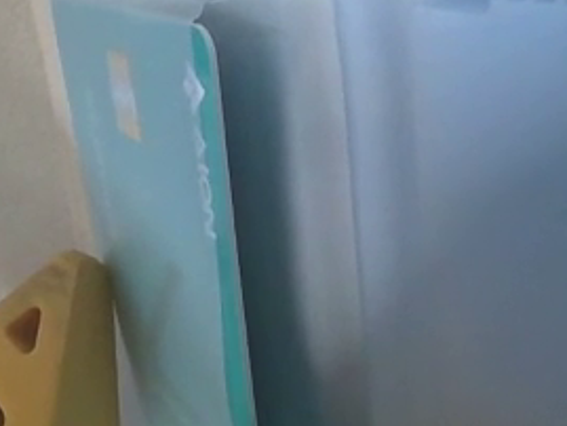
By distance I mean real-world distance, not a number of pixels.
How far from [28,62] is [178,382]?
6.9 centimetres

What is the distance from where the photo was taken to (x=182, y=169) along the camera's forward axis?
9.8cm

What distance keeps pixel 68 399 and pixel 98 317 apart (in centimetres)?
1.5

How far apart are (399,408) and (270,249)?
2.3 centimetres

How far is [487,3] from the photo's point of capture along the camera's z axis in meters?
0.065

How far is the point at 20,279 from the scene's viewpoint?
7.33 inches

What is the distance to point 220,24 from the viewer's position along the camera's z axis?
91 mm

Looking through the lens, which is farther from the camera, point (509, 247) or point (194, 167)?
point (194, 167)

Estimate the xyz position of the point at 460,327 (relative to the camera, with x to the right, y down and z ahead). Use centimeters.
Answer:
(1.6, 1.1, 7.8)

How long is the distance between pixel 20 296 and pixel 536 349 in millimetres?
75

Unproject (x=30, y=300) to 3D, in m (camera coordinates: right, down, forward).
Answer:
(-0.036, 0.012, 0.118)

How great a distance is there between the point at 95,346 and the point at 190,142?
45 mm

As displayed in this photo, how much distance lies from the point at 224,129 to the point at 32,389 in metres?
0.045

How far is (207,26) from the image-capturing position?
9.3cm

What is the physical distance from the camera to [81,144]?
0.419 ft

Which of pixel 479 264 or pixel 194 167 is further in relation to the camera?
pixel 194 167

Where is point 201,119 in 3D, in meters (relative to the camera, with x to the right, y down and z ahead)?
(-0.009, -0.010, 0.091)

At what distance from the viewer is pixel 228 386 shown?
104 mm

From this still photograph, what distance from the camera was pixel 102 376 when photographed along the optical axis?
0.125 meters

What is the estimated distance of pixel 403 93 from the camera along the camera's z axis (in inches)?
2.92
